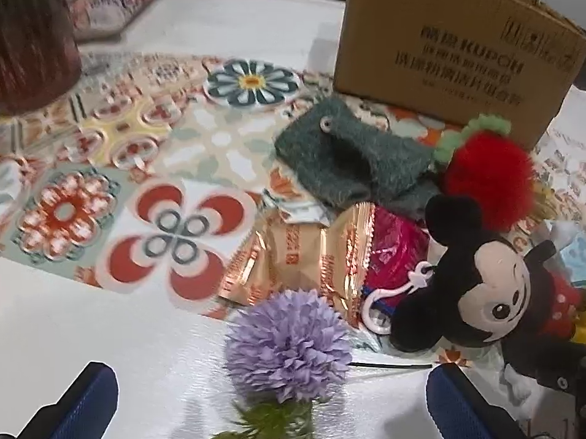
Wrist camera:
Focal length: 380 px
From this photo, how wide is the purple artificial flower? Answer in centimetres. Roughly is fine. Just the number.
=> 5
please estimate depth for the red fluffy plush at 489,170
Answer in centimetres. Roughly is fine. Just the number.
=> 23
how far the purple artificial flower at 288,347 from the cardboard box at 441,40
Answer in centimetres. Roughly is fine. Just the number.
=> 30
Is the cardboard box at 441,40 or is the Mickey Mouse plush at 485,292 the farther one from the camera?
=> cardboard box
